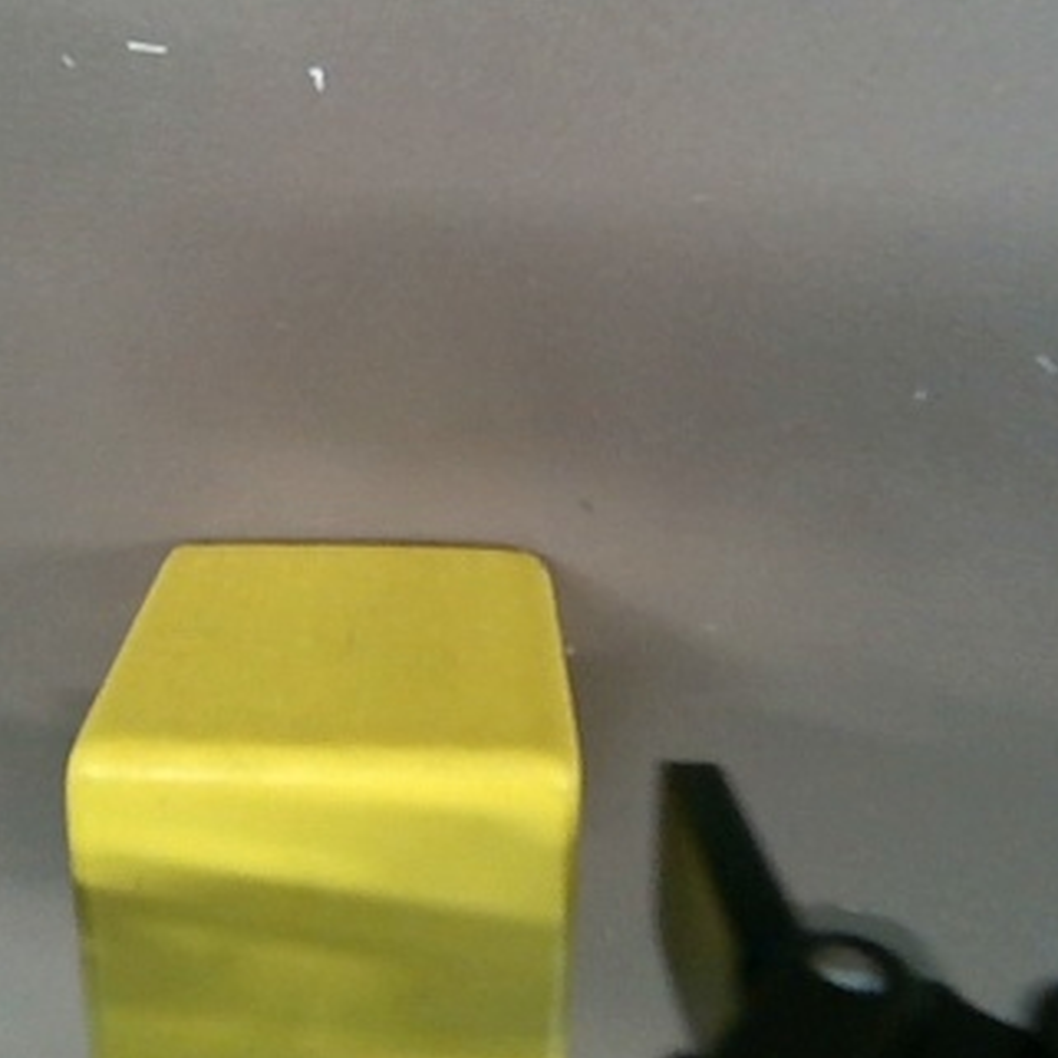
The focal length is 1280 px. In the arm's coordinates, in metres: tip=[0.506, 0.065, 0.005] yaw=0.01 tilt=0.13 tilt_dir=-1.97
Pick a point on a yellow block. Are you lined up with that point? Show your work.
Yellow block: at (324, 772)
Spot straight below the gripper: (332, 805)
Error right in the image ≈ 0.004 m
Error up in the image ≈ 0.028 m
Image right, in the arm's axes = (cos(yaw), sin(yaw)) = (cos(0.01), sin(0.01)) = (1.000, 0.010)
Image up, in the arm's axes = (-sin(yaw), cos(yaw)) = (-0.010, 1.000)
Move = error right · image right + error up · image up = 0.004 · (1.000, 0.010) + 0.028 · (-0.010, 1.000) = (0.004, 0.028) m
Target = tip + move = (0.506, 0.065) + (0.004, 0.028) = (0.510, 0.093) m
Length of the move = √(0.004² + 0.028²) = 0.028 m
Lined up (within 0.02 m)? 0.028 ≥ 0.02, so no
